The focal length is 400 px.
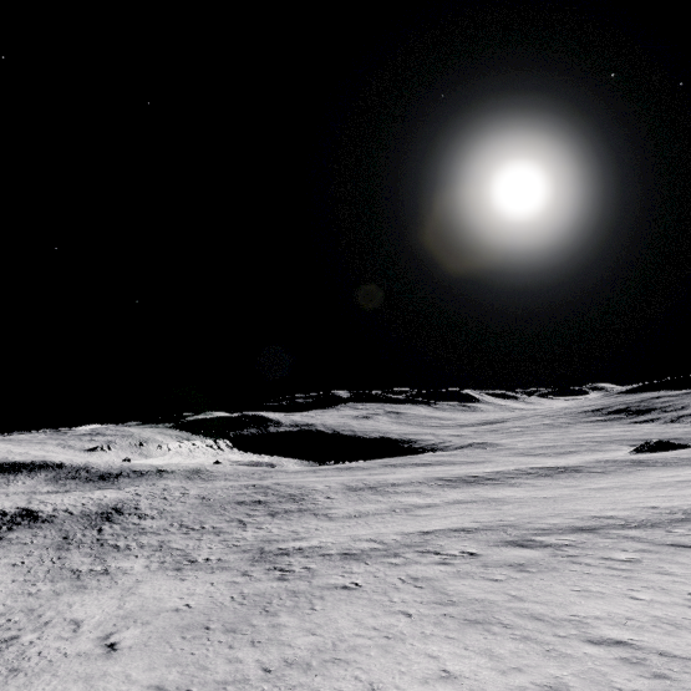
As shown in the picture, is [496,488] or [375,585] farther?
[496,488]

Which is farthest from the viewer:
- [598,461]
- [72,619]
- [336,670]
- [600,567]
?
[598,461]

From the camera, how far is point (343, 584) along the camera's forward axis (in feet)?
54.0

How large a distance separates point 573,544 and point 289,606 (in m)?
12.4

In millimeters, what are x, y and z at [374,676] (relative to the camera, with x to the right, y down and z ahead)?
(597, 7383, 9277)

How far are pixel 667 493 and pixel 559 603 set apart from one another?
2275cm

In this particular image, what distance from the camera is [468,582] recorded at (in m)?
15.0

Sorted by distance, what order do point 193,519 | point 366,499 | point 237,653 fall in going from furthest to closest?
point 366,499, point 193,519, point 237,653

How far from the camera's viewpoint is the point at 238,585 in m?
18.4

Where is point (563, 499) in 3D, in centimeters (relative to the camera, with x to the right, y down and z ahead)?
(1651, 1184, 3184)

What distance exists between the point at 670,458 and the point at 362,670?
5773cm

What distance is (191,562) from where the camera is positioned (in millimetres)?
25042

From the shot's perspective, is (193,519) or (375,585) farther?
(193,519)

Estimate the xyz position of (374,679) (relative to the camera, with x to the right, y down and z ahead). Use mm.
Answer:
(590, 7353, 9174)

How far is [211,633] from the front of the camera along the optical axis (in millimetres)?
13105

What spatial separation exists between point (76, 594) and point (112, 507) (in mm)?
27104

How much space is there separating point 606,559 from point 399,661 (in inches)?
406

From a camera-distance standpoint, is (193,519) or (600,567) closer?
(600,567)

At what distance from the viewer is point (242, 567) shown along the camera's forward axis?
72.6 feet

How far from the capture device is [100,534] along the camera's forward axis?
115 ft

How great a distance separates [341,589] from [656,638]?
32.4 ft

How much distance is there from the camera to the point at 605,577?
14.0 metres

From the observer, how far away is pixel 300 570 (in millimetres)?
19567
